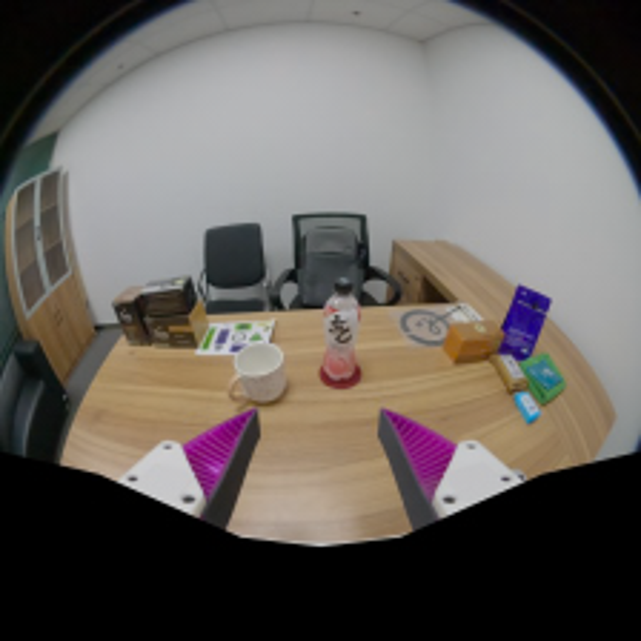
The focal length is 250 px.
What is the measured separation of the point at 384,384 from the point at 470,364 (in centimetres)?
23.8

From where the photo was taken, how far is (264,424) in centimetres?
41.3

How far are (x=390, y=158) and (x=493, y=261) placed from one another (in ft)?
3.17

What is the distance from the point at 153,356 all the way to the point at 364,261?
1.12 meters

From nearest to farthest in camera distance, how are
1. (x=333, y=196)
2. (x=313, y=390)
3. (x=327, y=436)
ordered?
(x=327, y=436), (x=313, y=390), (x=333, y=196)

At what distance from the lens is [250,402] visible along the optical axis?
0.46 m

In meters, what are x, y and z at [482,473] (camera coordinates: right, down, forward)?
(0.064, 0.061, 0.068)

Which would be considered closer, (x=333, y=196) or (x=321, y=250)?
(x=321, y=250)

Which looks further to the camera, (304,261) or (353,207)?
(353,207)

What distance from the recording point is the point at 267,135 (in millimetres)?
1253

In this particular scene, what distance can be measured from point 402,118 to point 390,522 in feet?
6.58

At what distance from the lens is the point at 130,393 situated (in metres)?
0.44

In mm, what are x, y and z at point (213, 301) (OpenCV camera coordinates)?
(-690, -114, 1502)

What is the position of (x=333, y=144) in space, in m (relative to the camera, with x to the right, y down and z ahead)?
(0.081, -1.139, 1.336)

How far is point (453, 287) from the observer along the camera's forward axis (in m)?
0.88

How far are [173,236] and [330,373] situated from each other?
65.56 inches

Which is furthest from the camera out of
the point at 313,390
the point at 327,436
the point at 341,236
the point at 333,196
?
the point at 333,196

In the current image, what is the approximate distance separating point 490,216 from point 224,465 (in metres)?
1.49

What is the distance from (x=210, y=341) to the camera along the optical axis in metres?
0.61

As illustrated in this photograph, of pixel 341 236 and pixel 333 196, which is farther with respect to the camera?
pixel 333 196

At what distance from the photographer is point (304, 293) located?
4.062 feet

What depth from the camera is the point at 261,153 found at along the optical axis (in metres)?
1.32

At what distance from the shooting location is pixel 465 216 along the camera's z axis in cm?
127.6
